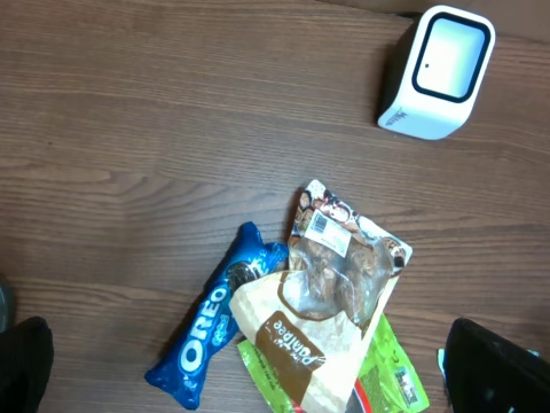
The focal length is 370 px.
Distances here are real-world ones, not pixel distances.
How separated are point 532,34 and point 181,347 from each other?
2.017 feet

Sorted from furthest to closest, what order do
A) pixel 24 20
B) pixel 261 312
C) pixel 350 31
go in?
pixel 350 31
pixel 24 20
pixel 261 312

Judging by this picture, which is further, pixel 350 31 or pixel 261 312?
pixel 350 31

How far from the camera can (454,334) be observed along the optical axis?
0.296ft

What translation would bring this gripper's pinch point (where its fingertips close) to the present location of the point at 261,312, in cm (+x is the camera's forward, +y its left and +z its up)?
(28.2, 0.5, -7.3)

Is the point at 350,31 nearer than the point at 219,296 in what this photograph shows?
No

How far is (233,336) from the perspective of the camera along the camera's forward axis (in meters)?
0.384

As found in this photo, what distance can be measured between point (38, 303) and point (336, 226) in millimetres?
330

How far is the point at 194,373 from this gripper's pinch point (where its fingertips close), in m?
0.297

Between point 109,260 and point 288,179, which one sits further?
point 288,179

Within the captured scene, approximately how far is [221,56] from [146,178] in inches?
6.87

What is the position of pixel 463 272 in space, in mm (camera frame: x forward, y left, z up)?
(477, -231, -81)

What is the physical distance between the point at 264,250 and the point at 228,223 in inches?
2.28

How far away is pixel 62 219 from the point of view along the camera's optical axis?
1.266 feet

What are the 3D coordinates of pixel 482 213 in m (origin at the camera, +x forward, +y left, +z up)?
(0.493, -0.263, -0.010)

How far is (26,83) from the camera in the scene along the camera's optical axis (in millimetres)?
396

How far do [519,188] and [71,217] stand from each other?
55.4 centimetres

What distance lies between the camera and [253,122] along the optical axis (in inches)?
17.55

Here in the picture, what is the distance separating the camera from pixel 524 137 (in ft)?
1.711

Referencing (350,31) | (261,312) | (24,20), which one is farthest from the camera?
(350,31)

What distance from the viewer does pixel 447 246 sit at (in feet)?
1.566

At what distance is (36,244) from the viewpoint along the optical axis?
1.236ft

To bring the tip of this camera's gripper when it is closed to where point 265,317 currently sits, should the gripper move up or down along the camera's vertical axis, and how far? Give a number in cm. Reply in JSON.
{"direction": "down", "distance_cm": 7.8}

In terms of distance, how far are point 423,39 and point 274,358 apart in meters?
0.367

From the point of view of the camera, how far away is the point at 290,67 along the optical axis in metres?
0.465

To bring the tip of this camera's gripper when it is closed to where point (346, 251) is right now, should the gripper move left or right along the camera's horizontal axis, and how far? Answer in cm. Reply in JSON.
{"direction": "right", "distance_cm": 8.5}

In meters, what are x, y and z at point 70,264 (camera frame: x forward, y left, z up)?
(0.382, 0.220, -0.062)
